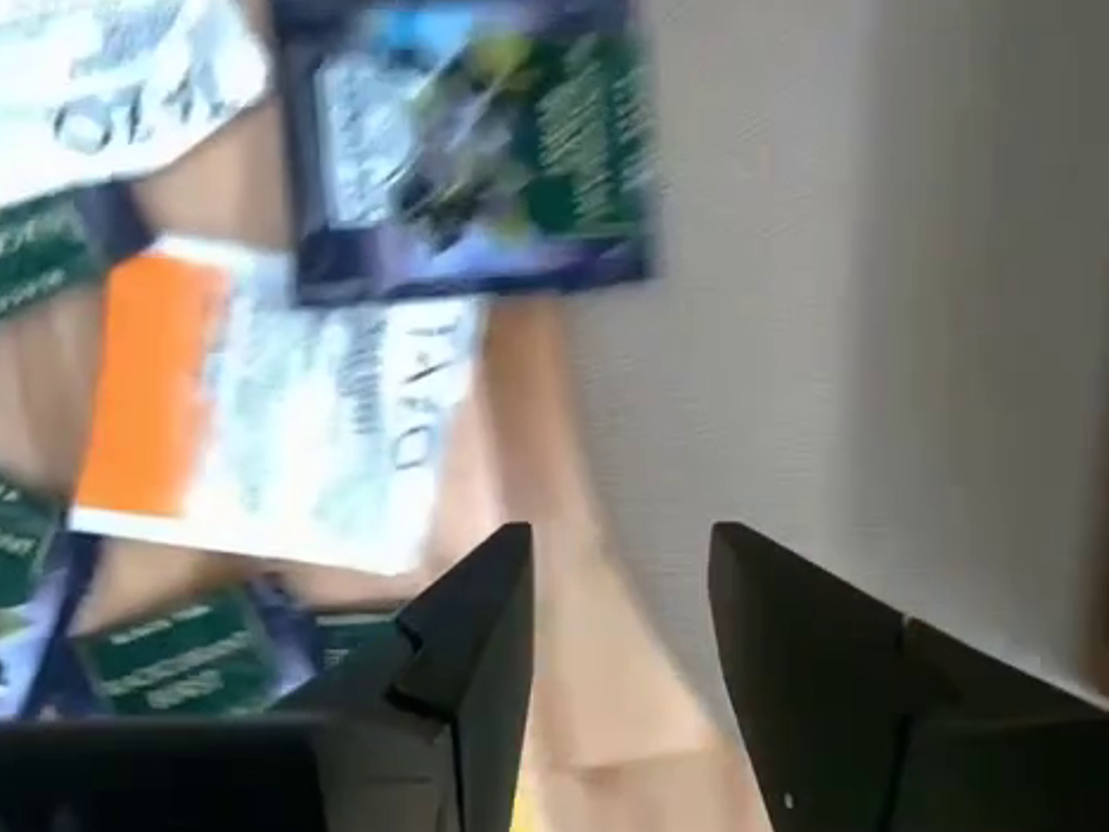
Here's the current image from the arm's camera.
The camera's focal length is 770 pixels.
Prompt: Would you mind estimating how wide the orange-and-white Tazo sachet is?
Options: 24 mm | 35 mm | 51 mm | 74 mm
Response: 74 mm

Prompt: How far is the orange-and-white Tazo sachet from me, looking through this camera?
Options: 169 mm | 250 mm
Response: 169 mm

